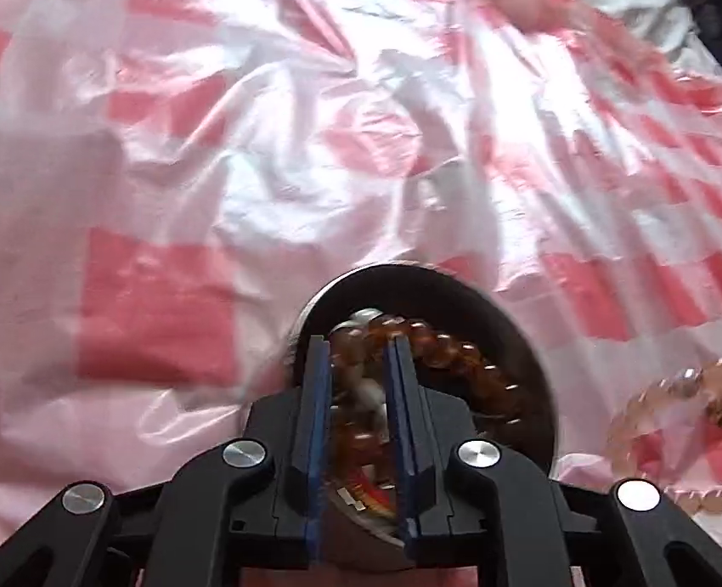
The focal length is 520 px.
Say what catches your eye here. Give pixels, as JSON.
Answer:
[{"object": "pink bracelet", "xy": [679, 433]}]

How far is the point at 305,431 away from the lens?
84 millimetres

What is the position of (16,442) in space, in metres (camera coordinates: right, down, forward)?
(-0.104, 0.050, 0.132)

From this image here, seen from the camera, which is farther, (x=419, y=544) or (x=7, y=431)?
(x=7, y=431)

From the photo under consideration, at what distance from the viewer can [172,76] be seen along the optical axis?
230mm

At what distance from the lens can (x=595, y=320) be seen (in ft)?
0.86

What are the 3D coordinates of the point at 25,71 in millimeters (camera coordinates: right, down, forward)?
(-148, -92, 181)

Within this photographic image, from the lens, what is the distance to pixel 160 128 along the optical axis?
0.681 ft

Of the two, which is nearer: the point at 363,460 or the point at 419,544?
the point at 419,544

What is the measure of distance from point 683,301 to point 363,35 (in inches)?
11.57

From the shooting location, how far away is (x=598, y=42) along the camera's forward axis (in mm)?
550

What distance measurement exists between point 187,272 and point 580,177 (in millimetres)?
276

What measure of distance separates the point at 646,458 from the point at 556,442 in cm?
11.9

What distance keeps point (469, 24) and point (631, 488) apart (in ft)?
1.46

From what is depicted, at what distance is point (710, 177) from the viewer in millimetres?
511

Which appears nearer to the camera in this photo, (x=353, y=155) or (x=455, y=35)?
(x=353, y=155)

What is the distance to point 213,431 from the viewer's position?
163mm

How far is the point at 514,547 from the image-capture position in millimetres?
58
